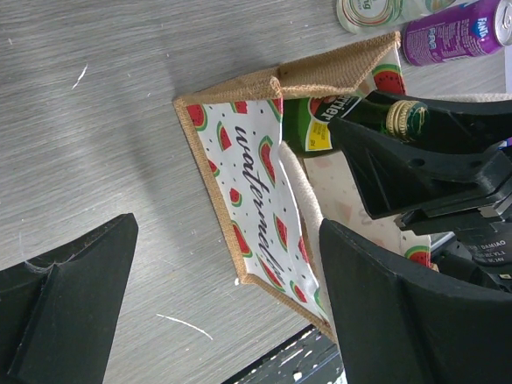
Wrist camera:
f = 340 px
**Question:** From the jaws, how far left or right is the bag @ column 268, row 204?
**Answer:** right 3.0 centimetres

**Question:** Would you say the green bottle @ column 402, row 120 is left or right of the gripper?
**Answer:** right

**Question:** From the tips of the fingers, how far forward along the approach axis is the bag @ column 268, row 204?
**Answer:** about 7.6 centimetres

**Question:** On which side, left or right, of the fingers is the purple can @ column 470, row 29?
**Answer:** right

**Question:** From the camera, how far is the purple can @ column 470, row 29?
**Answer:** about 38.5 centimetres

